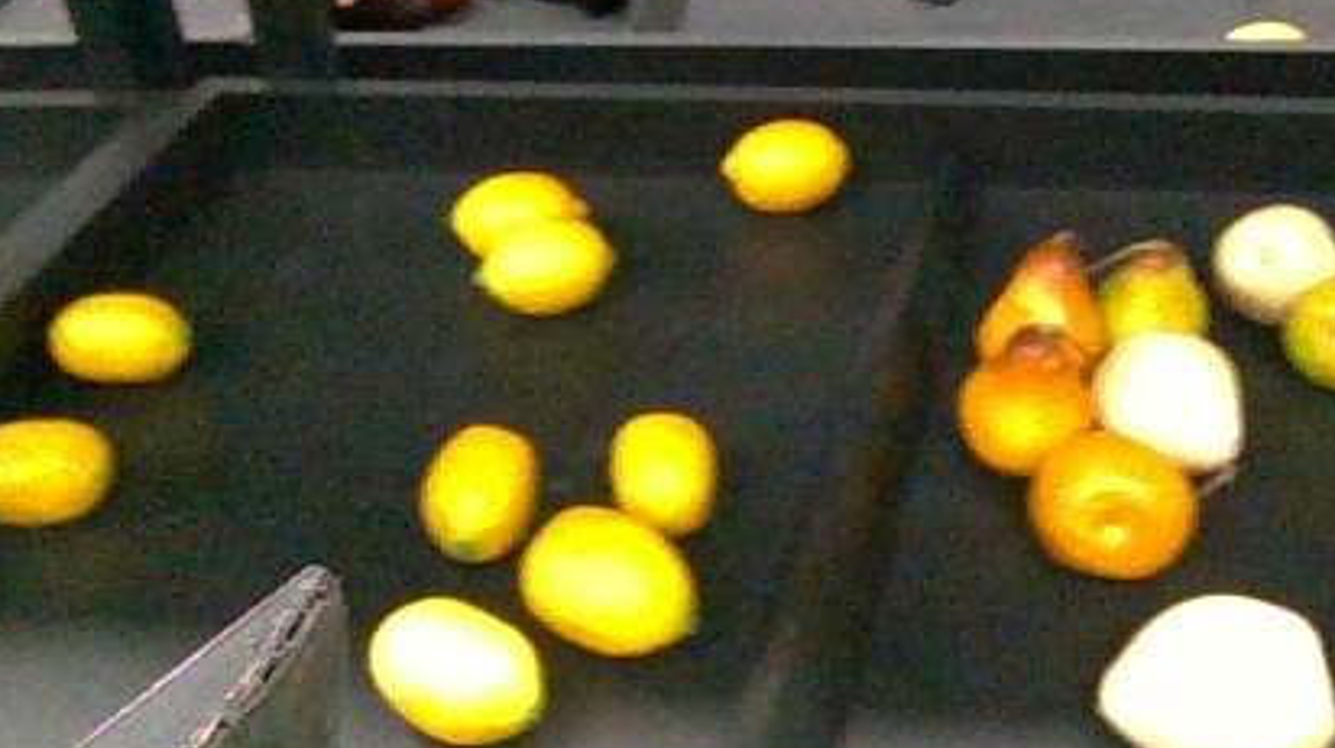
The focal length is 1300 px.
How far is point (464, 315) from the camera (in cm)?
87.9
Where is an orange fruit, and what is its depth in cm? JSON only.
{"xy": [1109, 500], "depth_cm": 64.6}
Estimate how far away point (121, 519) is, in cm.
72.1
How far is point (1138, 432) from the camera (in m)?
0.704
